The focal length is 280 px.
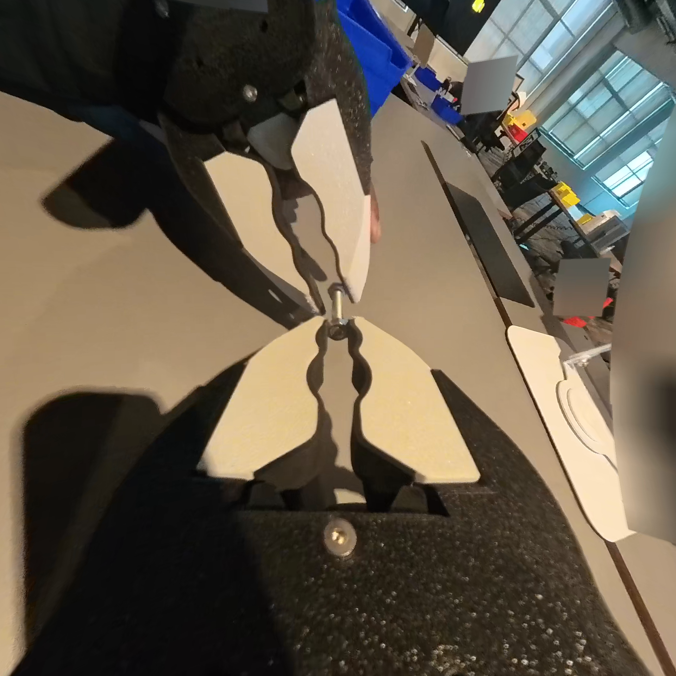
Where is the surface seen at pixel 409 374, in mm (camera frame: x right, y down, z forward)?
(23, 12, 90)

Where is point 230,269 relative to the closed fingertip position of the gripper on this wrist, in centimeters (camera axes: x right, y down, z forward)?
(-7.4, -3.7, 5.3)

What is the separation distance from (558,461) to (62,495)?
14.44 inches

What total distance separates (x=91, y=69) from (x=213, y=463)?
0.23 meters

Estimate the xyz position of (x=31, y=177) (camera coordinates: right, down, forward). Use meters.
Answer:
(-0.173, -0.091, 0.160)

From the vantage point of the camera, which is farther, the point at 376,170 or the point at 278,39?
the point at 376,170

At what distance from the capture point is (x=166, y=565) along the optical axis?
0.147ft

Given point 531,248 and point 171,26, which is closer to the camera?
point 171,26

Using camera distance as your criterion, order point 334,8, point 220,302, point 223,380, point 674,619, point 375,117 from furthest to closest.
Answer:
point 375,117
point 674,619
point 220,302
point 334,8
point 223,380

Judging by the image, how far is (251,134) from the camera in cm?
14.2

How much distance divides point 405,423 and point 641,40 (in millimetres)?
8964

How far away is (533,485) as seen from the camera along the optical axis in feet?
0.20

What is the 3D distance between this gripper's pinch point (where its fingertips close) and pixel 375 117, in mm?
510

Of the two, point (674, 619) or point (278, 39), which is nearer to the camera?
point (278, 39)

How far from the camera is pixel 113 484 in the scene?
0.12 meters

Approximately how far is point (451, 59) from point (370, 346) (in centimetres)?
671.1

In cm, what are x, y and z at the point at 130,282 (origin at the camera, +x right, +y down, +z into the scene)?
(-11.7, -3.1, 16.0)

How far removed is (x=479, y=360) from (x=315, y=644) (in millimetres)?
296

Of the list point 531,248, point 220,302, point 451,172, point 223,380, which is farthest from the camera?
point 531,248

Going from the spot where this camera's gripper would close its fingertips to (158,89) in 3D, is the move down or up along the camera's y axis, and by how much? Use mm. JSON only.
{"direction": "up", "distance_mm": 97}

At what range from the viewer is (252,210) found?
0.14 meters

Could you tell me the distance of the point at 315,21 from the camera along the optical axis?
0.11 metres

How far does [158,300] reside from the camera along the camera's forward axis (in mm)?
162

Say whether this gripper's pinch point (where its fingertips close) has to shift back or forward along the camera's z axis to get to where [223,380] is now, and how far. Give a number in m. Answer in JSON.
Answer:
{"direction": "back", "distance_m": 0.057}

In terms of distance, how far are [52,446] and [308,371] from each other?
4.42 inches

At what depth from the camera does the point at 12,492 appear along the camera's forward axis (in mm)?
103

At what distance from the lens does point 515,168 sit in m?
3.35
